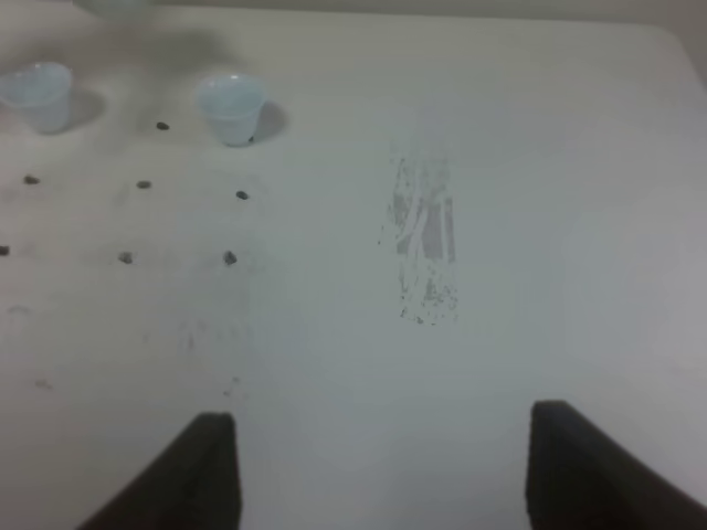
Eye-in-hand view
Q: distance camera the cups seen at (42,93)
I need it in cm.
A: 54.8
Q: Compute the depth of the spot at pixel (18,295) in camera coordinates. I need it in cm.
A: 45.1
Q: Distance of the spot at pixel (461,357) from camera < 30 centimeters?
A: No
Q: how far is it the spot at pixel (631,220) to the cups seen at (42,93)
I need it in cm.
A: 47.8
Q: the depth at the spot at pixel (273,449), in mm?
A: 385
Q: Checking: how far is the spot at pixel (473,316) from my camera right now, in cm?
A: 44.9
